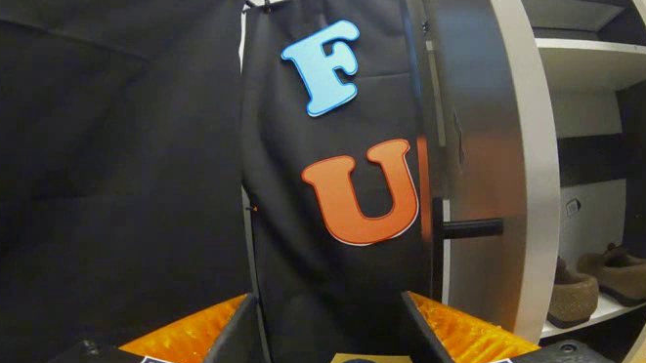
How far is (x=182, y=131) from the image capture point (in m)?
0.725

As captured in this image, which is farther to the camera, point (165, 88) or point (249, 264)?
point (249, 264)

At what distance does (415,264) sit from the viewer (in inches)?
35.05

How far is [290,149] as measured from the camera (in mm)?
960

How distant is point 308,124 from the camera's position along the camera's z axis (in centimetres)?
96.2

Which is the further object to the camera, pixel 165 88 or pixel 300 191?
pixel 300 191

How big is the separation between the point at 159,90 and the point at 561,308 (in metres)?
0.924

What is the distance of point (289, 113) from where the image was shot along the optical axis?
95.9cm

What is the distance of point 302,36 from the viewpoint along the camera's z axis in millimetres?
956

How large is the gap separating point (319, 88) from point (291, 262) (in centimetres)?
64.5

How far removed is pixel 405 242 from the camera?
894 millimetres

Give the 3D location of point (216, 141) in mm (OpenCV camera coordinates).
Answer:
(-303, -123, 841)

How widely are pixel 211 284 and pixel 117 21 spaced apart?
2.601 feet

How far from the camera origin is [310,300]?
3.235 ft

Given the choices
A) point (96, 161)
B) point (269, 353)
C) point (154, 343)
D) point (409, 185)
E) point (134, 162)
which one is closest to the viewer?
point (154, 343)

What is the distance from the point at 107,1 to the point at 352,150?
822mm

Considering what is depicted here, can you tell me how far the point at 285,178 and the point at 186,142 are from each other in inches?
13.47

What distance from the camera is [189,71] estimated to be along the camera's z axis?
28.73 inches

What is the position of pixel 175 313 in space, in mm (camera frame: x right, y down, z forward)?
(-374, 382, 660)

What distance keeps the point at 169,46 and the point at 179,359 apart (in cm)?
81.0

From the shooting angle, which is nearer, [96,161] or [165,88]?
[96,161]

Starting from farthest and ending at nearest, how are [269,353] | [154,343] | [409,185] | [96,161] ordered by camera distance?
[269,353]
[409,185]
[96,161]
[154,343]

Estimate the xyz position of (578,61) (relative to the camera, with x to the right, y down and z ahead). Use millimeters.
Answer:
(386, -200, 322)
